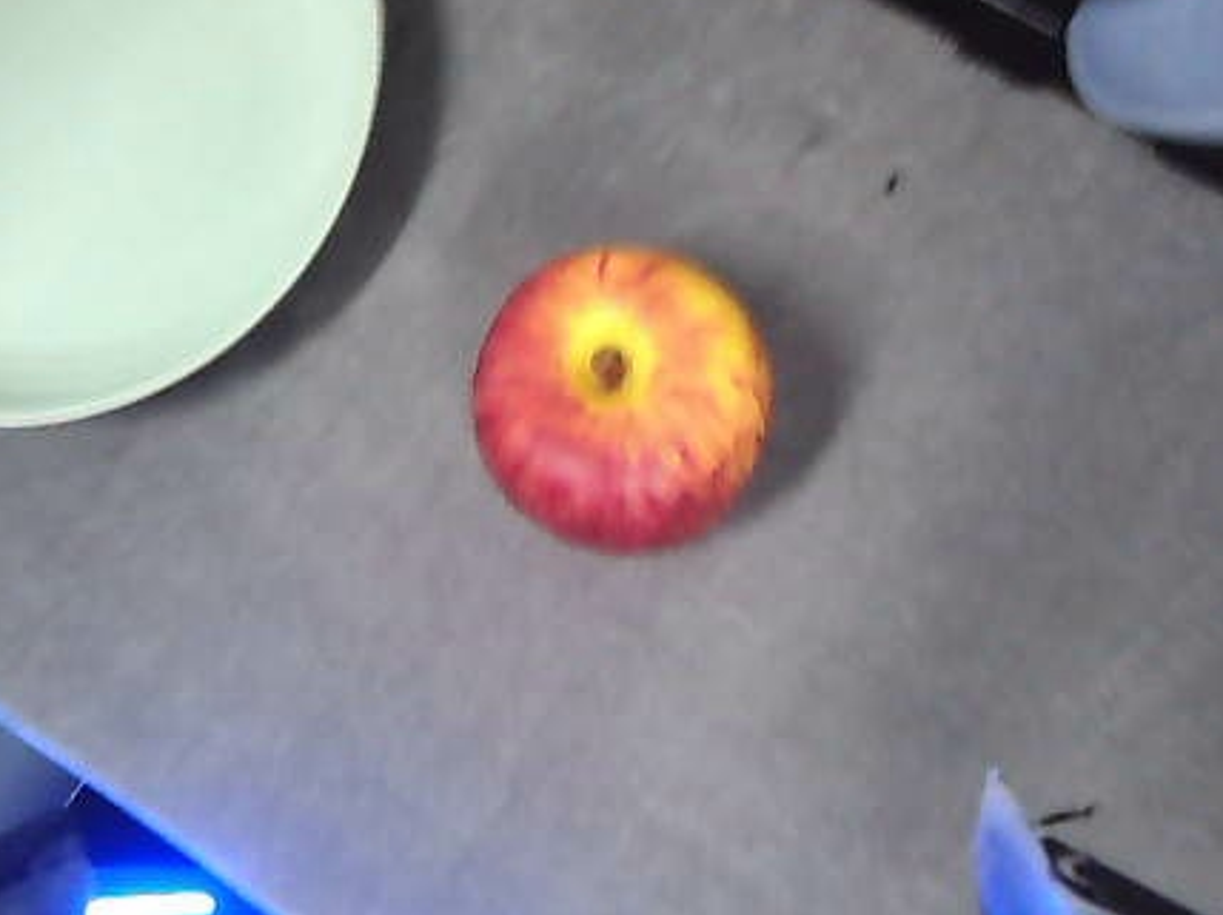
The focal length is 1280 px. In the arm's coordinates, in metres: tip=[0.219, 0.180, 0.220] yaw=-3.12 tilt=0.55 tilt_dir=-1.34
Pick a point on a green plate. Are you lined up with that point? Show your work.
Green plate: pixel (32, 158)
Going straight down, the gripper lands at: (636, 823)
Error right in the image ≈ -0.179 m
Error up in the image ≈ 0.192 m
Image right, in the arm's axes = (cos(yaw), sin(yaw)) = (cos(-3.12), sin(-3.12)) = (-1.000, -0.022)
Image up, in the arm's axes = (-sin(yaw), cos(yaw)) = (0.022, -1.000)
Move = error right × image right + error up × image up = -0.179 × (-1.000, -0.022) + 0.192 × (0.022, -1.000) = (0.183, -0.188) m
Target = tip + move = (0.219, 0.180) + (0.183, -0.188) = (0.402, -0.008) m
Length of the move = √(0.183² + (-0.188)²) = 0.262 m
Lined up (within 0.02 m)? 0.262 ≥ 0.02, so no
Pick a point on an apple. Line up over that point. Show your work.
Apple: pixel (622, 380)
Going straight down, the gripper lands at: (636, 823)
Error right in the image ≈ -0.001 m
Error up in the image ≈ 0.101 m
Image right, in the arm's axes = (cos(yaw), sin(yaw)) = (cos(-3.12), sin(-3.12)) = (-1.000, -0.022)
Image up, in the arm's axes = (-sin(yaw), cos(yaw)) = (0.022, -1.000)
Move = error right × image right + error up × image up = -0.001 × (-1.000, -0.022) + 0.101 × (0.022, -1.000) = (0.003, -0.101) m
Target = tip + move = (0.219, 0.180) + (0.003, -0.101) = (0.222, 0.079) m
Length of the move = √(0.003² + (-0.101)²) = 0.101 m
Lined up before moving (within 0.02 m)? 0.101 ≥ 0.02, so no
